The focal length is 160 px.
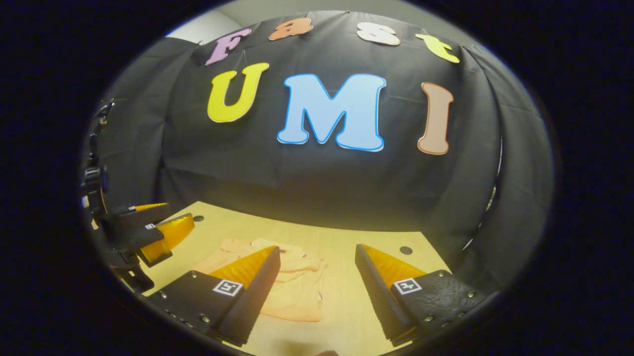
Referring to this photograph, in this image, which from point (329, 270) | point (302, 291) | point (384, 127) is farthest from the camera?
point (384, 127)

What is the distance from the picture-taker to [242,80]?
0.46 metres

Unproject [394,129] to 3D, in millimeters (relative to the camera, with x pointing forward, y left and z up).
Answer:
(436, -244, 190)

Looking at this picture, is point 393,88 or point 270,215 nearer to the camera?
point 393,88

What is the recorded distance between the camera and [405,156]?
0.46 meters

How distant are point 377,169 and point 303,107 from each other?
1.106ft

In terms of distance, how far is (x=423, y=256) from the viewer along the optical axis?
1.321ft

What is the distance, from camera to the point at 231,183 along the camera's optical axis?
0.57 metres

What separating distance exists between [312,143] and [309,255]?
39.6cm

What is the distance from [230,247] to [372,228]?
0.51 metres

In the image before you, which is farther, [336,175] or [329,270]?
[336,175]

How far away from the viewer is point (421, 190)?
495mm

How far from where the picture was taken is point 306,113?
18.45 inches

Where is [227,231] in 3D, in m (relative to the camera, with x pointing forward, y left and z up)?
(0.471, 0.320, -0.199)

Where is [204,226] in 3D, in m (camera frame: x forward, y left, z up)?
(0.463, 0.429, -0.188)

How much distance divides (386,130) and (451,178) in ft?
1.17

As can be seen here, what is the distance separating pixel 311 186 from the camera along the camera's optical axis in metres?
0.54

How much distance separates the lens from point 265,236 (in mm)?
495

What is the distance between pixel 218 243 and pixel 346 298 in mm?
418

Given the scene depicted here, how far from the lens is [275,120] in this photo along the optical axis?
49.0cm

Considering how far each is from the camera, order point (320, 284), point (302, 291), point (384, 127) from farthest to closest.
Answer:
point (384, 127), point (320, 284), point (302, 291)

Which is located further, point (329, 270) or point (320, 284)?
point (329, 270)

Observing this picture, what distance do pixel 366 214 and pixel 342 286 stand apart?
0.31 metres
